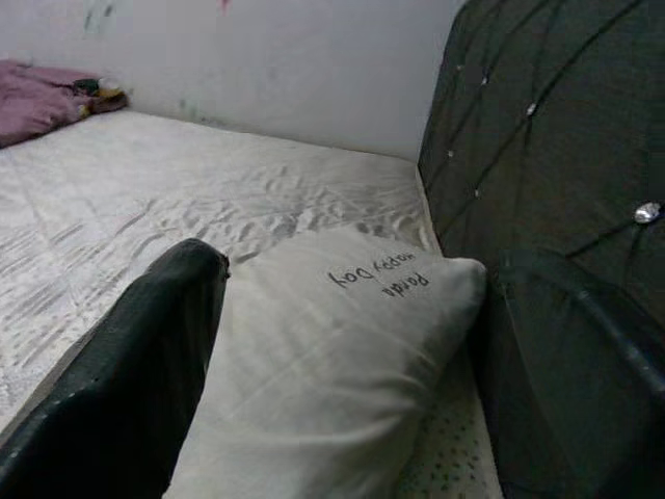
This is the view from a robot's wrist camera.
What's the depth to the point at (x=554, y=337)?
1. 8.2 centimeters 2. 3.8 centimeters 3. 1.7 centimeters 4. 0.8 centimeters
1. 8.2 centimeters
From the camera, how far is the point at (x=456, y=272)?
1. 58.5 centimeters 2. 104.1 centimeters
1. 58.5 centimeters
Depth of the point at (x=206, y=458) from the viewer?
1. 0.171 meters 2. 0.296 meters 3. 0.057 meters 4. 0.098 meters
2. 0.296 meters
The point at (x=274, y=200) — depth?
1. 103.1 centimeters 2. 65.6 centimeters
1. 103.1 centimeters
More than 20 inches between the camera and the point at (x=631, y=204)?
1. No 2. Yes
1. No
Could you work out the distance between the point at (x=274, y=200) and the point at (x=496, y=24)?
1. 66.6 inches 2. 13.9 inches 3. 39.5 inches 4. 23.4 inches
4. 23.4 inches
